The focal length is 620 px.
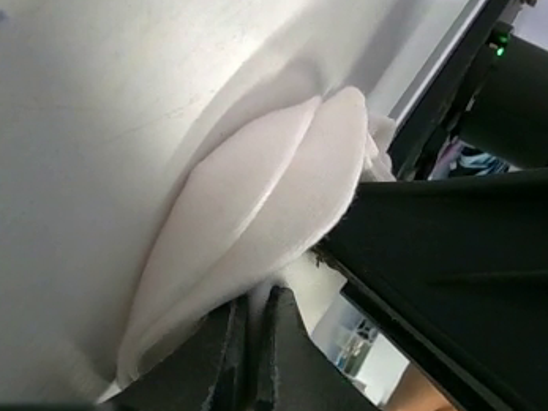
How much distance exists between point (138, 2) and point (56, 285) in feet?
0.139

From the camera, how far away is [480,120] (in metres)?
0.327

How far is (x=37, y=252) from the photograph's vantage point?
0.083 m

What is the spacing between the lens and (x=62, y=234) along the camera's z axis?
86mm

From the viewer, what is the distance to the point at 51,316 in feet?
0.310

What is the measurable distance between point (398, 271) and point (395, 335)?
0.093 feet

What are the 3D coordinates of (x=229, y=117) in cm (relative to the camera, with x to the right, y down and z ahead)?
(-0.8, -1.6, 11.7)

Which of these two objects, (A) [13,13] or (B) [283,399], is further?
(B) [283,399]

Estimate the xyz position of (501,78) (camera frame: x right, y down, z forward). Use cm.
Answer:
(11.7, -6.5, 31.7)

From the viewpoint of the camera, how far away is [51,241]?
8.4cm

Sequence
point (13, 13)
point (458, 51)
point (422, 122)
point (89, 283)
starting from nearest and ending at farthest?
point (13, 13) → point (89, 283) → point (422, 122) → point (458, 51)

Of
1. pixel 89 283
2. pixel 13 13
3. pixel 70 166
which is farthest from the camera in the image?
pixel 89 283

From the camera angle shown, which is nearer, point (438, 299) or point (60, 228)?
point (60, 228)

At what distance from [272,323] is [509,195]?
0.224 feet

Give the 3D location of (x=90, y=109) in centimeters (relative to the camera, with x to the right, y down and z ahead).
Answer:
(-2.3, -1.2, 7.7)

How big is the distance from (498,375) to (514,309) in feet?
0.051

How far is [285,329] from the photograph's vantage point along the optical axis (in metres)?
0.110

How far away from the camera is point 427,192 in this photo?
0.487 ft

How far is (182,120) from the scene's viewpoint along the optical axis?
10.0cm

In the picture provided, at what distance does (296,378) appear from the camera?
3.46 inches

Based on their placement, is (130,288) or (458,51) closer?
(130,288)

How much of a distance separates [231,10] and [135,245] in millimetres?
43
